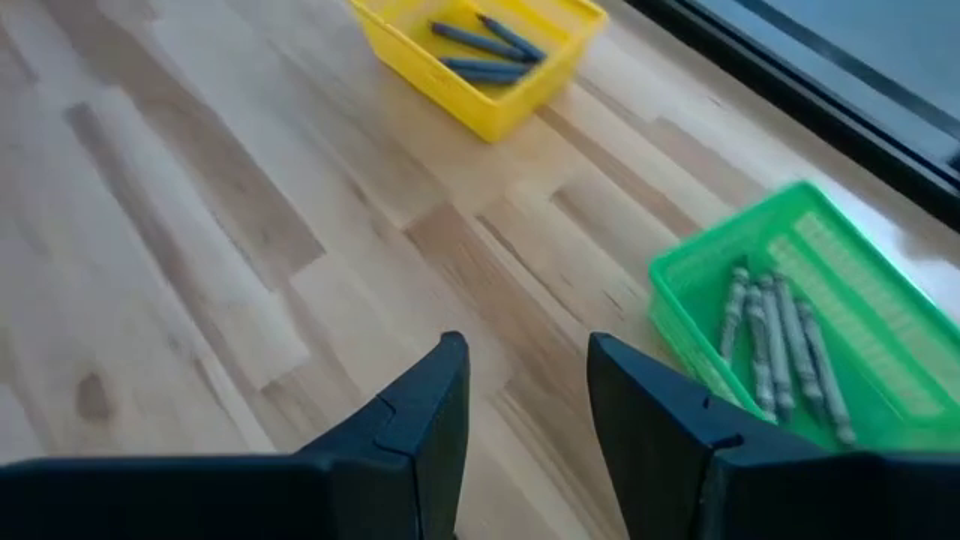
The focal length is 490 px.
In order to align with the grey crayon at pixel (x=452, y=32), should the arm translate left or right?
Left
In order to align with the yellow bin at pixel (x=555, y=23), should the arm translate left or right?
Right
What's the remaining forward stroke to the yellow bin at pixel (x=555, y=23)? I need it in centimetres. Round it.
29cm
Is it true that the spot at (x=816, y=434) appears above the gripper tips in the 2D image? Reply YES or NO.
NO
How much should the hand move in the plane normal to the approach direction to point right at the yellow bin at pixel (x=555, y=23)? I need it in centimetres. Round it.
4cm right, 10cm up
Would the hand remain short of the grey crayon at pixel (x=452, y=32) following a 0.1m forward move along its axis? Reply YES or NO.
YES
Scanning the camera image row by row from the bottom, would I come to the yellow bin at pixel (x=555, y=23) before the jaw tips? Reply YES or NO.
NO
